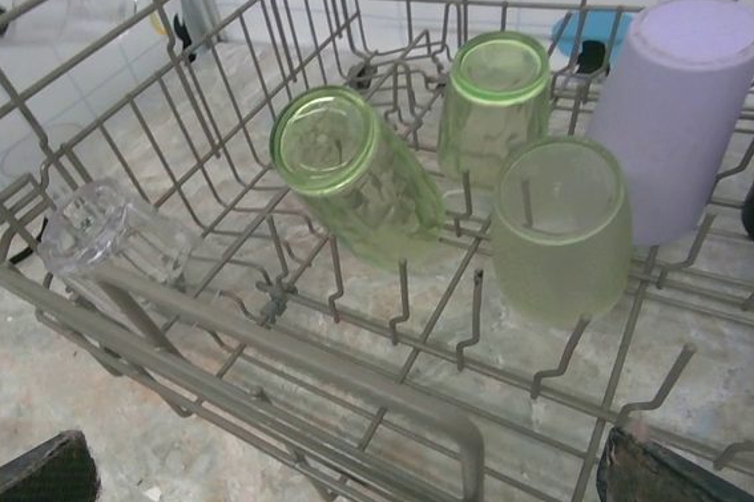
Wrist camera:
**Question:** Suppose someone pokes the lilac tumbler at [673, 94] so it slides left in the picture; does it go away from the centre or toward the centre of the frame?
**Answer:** toward the centre

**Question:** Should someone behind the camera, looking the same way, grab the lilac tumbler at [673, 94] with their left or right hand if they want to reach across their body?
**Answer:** left

